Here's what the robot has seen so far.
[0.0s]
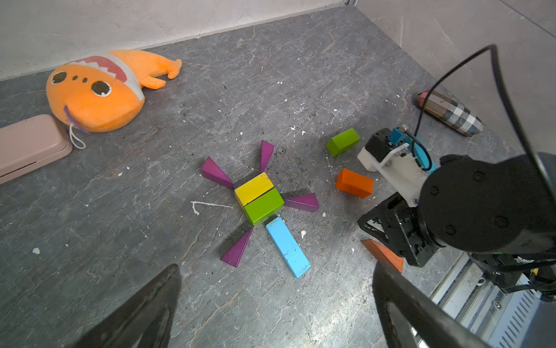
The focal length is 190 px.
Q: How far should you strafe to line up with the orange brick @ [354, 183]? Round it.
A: 6 inches to the right
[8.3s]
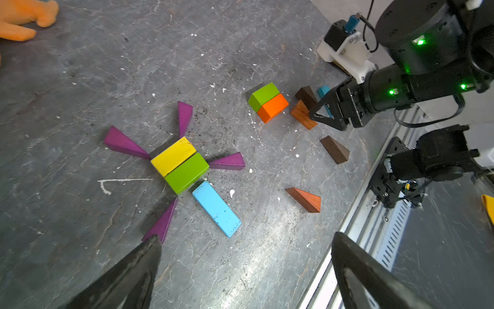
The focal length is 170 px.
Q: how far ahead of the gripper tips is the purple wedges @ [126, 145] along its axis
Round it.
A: 6 inches
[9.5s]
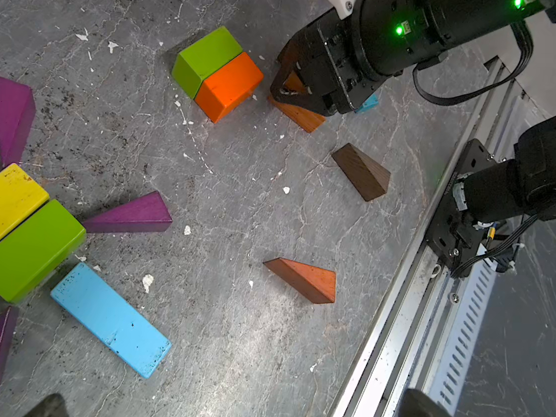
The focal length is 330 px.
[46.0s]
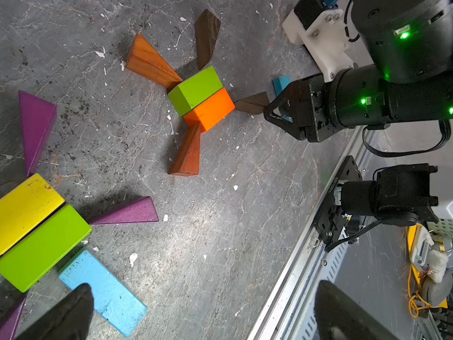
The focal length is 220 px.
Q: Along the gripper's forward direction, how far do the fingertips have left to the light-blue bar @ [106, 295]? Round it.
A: 3 inches
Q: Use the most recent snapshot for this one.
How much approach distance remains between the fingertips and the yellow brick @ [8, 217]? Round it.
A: 3 inches
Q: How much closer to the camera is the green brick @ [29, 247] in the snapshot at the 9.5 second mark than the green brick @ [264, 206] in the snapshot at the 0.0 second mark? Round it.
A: 4 inches
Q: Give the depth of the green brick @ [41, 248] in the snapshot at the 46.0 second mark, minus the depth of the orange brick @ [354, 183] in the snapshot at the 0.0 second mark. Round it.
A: -7 inches
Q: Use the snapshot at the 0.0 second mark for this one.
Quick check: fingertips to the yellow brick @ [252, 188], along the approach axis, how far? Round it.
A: 8 inches
